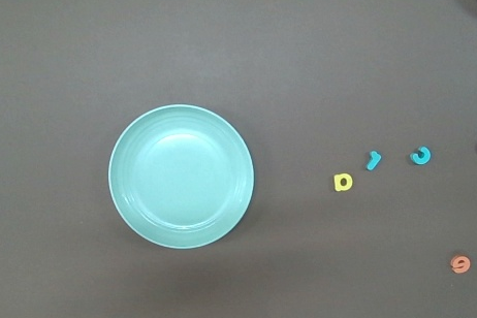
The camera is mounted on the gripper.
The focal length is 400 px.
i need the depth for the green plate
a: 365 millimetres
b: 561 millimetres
b
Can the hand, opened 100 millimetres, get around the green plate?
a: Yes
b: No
b
